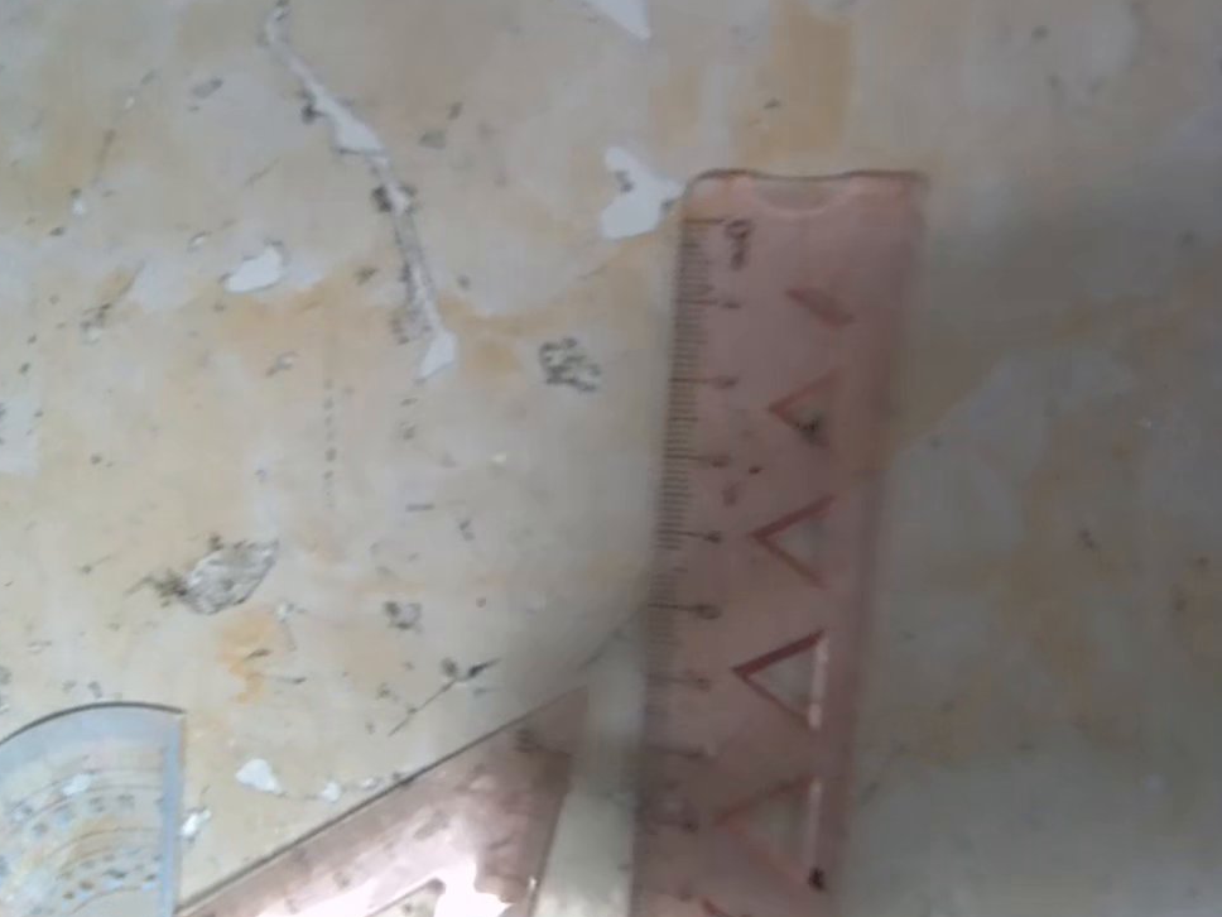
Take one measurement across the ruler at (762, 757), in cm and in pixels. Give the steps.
Actual size ≈ 2.9 cm
Edges: (643, 748), (848, 764)
Size in the image = √((848 − 643)² + (764 − 748)²) = 206 px
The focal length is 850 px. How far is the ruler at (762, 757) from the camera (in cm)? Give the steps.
Depth = focal length × actual size / size in the image = 850 × 2.9 / 206 = 12.0 cm
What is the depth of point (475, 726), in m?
0.135
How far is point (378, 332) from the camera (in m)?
0.131
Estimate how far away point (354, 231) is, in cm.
12.9
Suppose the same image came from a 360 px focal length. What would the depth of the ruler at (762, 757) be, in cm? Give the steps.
Depth = focal length × actual size / size in the image = 360 × 2.9 / 206 = 5.1 cm
